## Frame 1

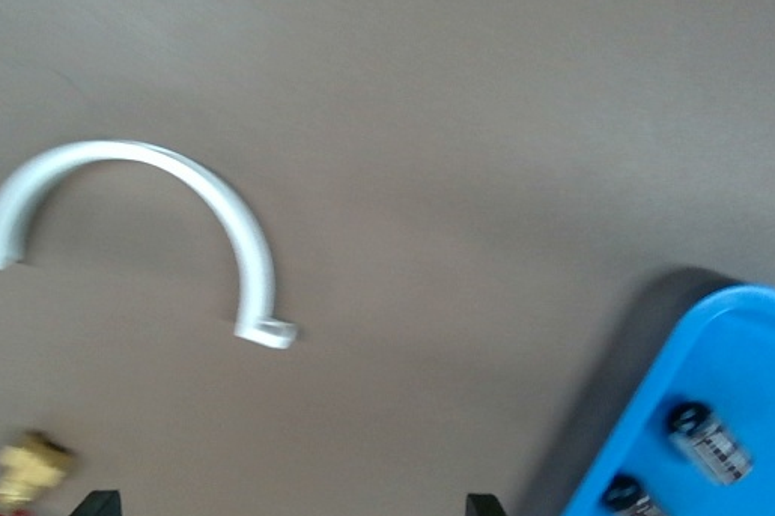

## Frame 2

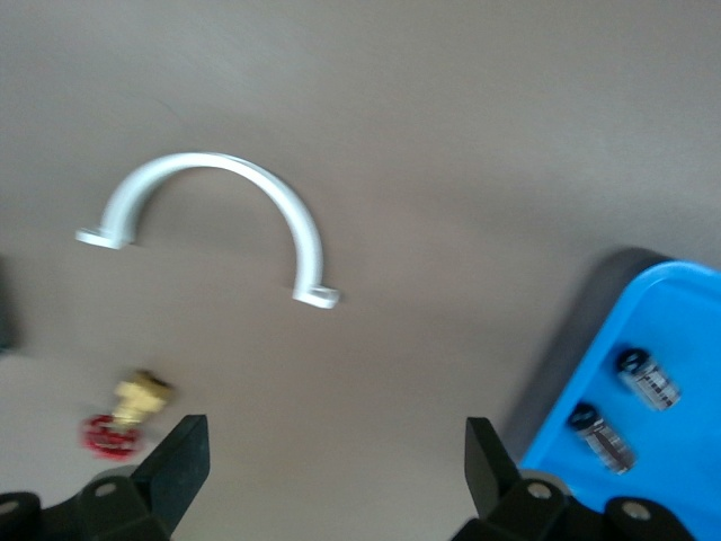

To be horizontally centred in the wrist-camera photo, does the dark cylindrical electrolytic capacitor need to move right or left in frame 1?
left
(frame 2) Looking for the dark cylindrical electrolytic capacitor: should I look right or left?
right
